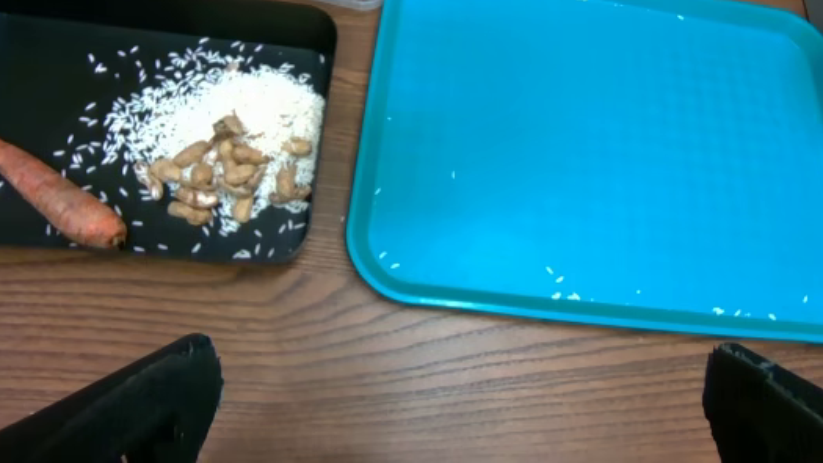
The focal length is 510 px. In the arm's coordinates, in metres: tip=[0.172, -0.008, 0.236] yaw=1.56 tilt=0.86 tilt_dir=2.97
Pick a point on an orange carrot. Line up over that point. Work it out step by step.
Orange carrot: pixel (43, 192)
Spot straight below the gripper: (391, 380)
Gap right in the image ≈ -0.216 m
Gap up in the image ≈ 0.102 m
Image right, in the arm's axes = (cos(yaw), sin(yaw)) = (cos(1.56), sin(1.56)) = (0.011, 1.000)
Image up, in the arm's axes = (-sin(yaw), cos(yaw)) = (-1.000, 0.011)
Move = gap right × image right + gap up × image up = -0.216 × (0.011, 1.000) + 0.102 × (-1.000, 0.011) = (-0.104, -0.215) m
Goal = tip + move = (0.172, -0.008) + (-0.104, -0.215) = (0.068, -0.223) m
Length of the move = √((-0.104)² + (-0.215)²) = 0.239 m
Lined up before moving (within 0.02 m)? 0.239 ≥ 0.02, so no
